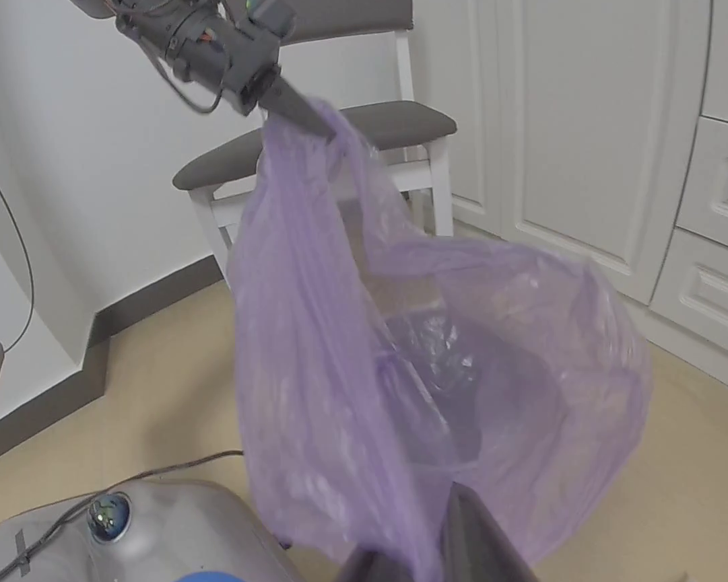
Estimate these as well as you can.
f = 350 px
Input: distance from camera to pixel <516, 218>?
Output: 757 millimetres
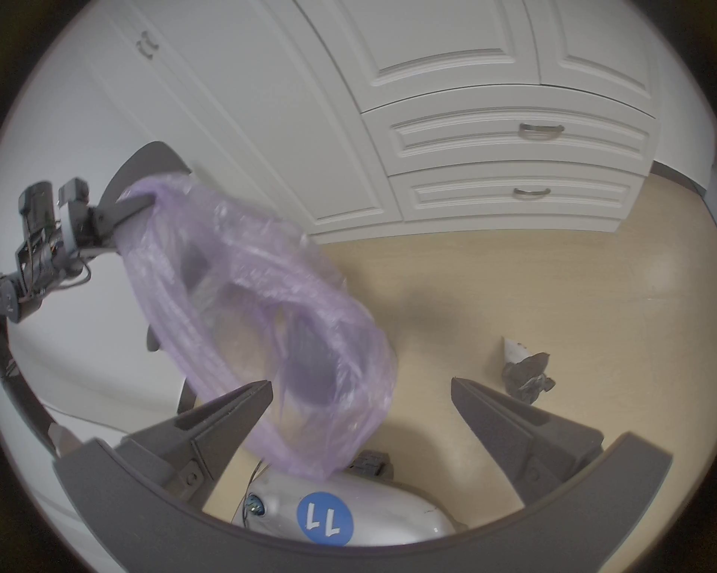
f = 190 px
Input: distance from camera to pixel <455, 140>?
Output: 346 millimetres
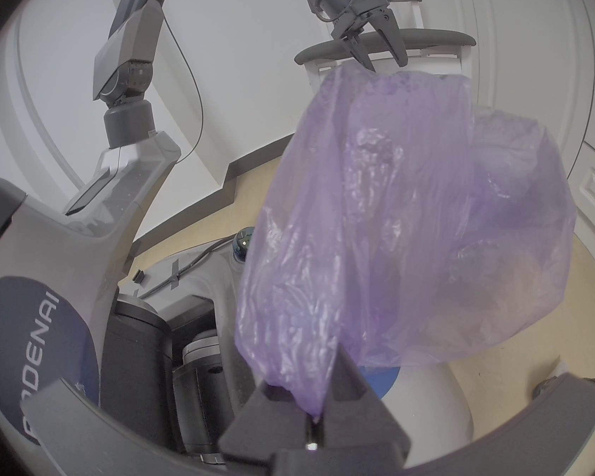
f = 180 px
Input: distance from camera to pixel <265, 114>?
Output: 831 millimetres
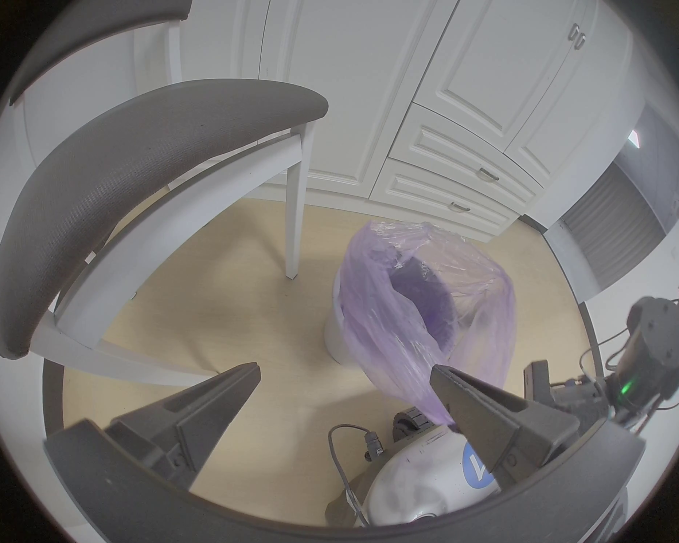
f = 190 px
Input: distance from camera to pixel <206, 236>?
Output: 535 millimetres
